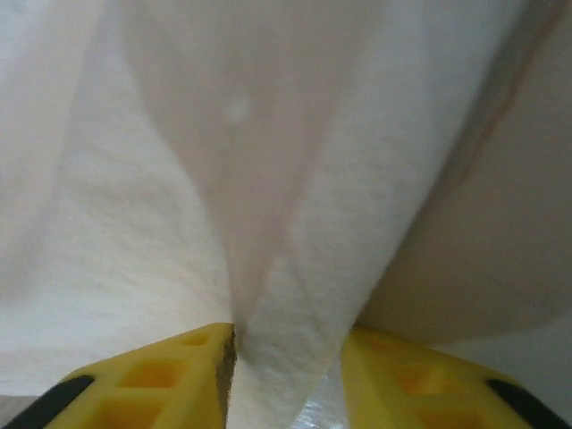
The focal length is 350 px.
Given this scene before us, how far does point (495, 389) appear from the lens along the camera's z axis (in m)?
0.061

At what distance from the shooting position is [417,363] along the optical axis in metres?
0.071

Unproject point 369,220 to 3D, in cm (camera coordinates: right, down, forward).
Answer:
(1.7, 0.1, 7.1)

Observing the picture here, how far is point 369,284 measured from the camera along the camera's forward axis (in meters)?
0.079

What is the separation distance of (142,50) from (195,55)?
0.012m

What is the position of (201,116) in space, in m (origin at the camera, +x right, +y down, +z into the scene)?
(-0.017, -0.021, 0.074)

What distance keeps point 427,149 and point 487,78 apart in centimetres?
1.4

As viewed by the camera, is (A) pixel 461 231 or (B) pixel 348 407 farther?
(B) pixel 348 407

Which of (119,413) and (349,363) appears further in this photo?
(349,363)

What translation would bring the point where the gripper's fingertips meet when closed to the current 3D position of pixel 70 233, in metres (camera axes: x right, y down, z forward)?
(-0.065, -0.028, 0.010)

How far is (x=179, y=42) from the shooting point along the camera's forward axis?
68mm

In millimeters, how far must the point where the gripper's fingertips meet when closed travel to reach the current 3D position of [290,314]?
15

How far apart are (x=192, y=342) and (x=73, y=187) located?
2.18 inches

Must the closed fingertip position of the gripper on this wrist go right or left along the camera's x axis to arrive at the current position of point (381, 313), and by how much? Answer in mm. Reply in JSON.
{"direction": "right", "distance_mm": 21}

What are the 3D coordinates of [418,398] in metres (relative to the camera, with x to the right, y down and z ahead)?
(0.023, 0.031, 0.059)

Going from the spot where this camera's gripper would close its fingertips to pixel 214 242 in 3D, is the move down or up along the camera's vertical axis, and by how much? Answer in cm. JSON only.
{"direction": "up", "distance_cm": 2.6}

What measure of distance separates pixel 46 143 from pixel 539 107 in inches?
4.58

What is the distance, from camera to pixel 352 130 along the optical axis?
0.208 ft

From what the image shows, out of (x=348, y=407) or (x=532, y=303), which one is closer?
(x=532, y=303)

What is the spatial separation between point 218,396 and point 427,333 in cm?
5.0

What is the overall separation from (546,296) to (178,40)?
3.31 inches

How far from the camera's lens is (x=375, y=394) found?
0.063m

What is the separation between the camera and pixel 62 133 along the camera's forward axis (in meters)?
0.096

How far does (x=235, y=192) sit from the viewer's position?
8.1 cm

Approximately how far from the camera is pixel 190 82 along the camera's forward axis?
0.071 metres
